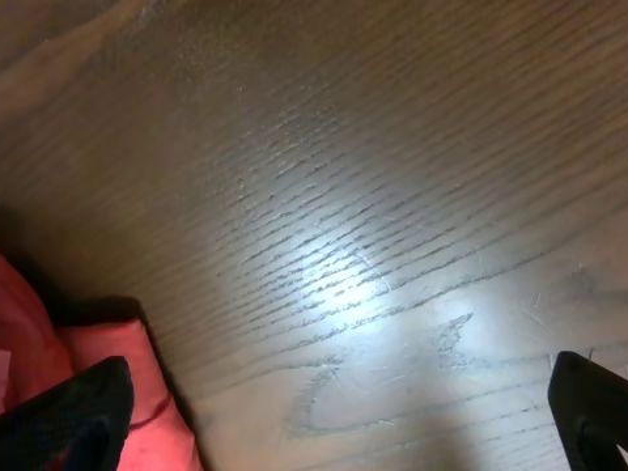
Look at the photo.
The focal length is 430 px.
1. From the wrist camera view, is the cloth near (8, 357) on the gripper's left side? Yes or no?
yes
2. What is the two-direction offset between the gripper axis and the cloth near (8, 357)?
Move the gripper 5.8 inches left and 2.3 inches down.
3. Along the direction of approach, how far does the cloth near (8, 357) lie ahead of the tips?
Estimated 3.0 inches.
